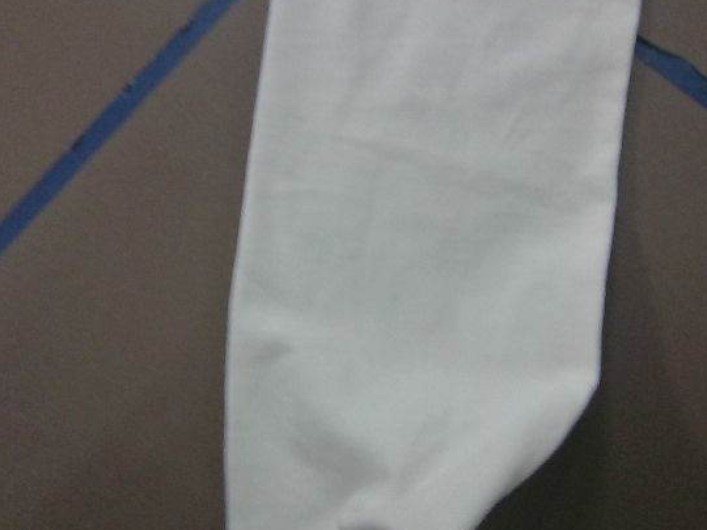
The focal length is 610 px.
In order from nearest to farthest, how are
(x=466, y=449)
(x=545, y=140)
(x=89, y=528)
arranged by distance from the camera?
(x=466, y=449)
(x=545, y=140)
(x=89, y=528)

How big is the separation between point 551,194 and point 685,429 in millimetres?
85

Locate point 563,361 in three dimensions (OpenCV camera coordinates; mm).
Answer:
(66, 30, 188)

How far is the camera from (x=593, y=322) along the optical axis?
19.1 centimetres

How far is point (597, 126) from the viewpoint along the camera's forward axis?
200 millimetres

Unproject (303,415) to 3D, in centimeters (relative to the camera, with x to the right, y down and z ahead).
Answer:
(-1.6, 4.8, 19.6)

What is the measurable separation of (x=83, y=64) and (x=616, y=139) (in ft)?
0.673

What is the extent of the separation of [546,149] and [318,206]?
8.0 cm

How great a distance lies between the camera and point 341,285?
0.206m

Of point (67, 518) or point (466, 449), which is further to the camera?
point (67, 518)

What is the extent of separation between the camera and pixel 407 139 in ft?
0.683

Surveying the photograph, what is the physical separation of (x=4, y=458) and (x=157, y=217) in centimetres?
10.8

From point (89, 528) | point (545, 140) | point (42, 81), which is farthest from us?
point (42, 81)

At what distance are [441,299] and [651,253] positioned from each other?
0.228ft

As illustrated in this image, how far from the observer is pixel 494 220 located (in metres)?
0.200

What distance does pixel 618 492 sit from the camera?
187mm

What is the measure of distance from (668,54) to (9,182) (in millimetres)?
252

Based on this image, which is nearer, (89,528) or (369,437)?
(369,437)

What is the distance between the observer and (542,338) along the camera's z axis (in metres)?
0.191

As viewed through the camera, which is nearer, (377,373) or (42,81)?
(377,373)

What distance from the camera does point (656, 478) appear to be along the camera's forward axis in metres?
0.185

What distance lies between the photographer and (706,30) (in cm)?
20.0

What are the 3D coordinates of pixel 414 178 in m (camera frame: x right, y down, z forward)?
(0.021, -0.029, 0.206)
